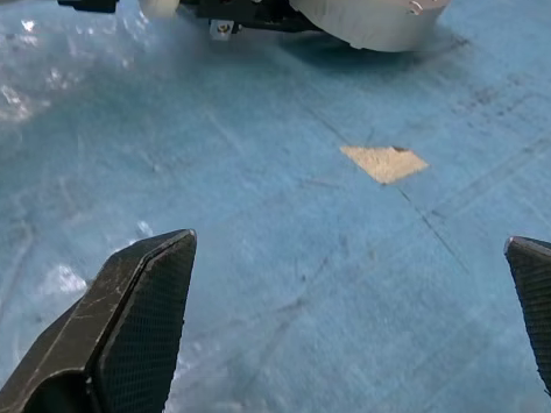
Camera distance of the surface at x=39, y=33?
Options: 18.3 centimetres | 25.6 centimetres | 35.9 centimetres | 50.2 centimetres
25.6 centimetres
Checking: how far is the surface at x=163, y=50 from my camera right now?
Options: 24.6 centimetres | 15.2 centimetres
24.6 centimetres
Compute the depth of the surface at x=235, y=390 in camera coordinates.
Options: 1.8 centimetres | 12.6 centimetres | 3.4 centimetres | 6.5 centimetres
12.6 centimetres
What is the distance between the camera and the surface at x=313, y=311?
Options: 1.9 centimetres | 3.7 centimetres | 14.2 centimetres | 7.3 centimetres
14.2 centimetres
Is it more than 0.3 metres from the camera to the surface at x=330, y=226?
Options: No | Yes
No
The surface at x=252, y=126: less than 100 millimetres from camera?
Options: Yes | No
No
